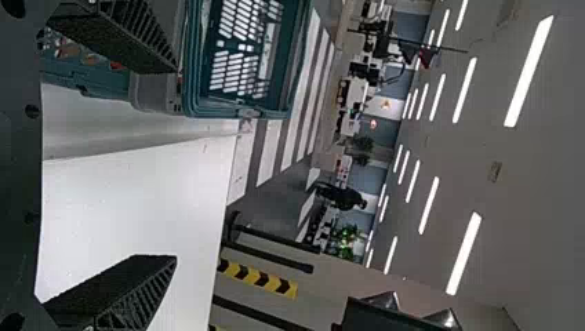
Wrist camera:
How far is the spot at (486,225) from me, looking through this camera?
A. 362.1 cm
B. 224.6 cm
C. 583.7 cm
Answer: A
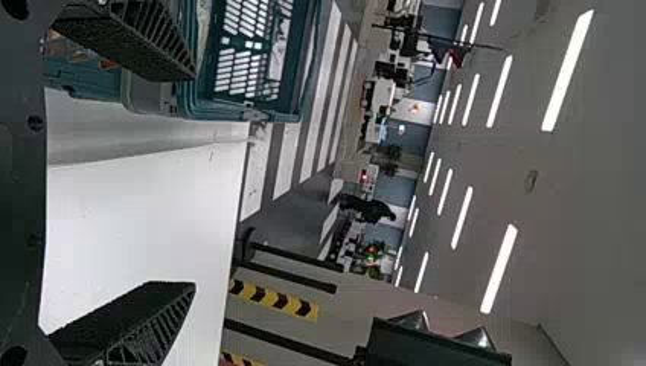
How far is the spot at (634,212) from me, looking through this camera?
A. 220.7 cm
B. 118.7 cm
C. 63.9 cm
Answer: A
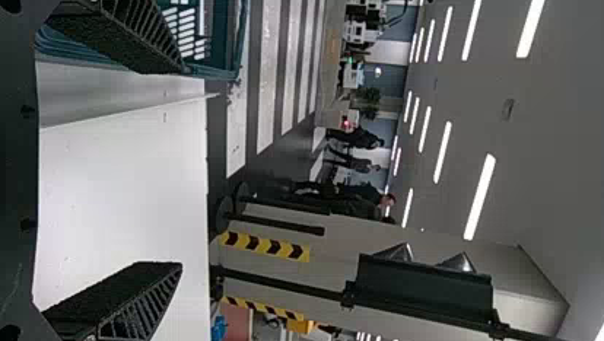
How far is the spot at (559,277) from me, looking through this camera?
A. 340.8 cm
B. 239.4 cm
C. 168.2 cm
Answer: B
